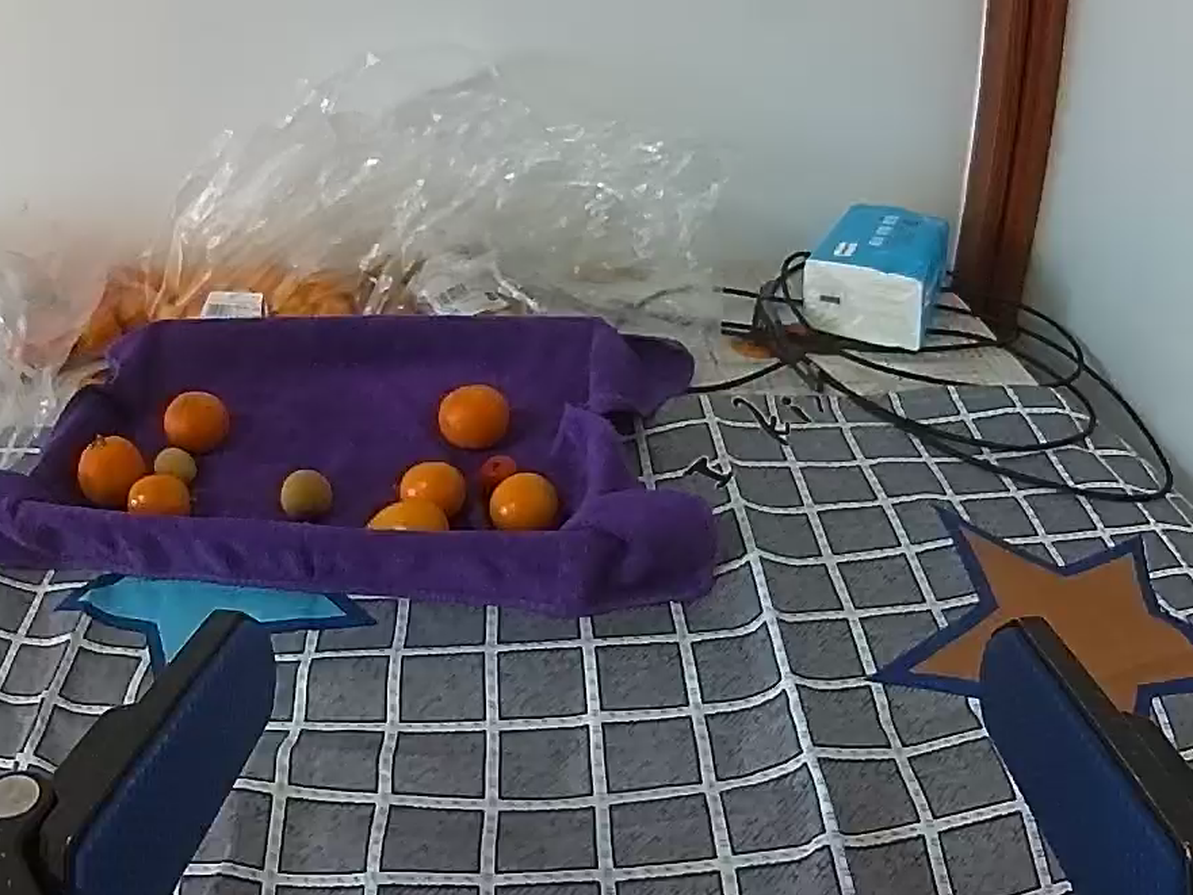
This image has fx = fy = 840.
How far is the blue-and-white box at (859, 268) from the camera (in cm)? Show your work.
True span ≈ 9.5 cm
Opposite edges: (810, 255), (938, 290)
Span in the image = √((938 - 810)² + (290 - 255)²) = 133 px
Distance from the camera = focal length × true span / span in the image = 840 × 9.5 / 133 = 60.0 cm
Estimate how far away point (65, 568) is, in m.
0.375
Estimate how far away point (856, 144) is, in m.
0.683
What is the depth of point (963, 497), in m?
0.441
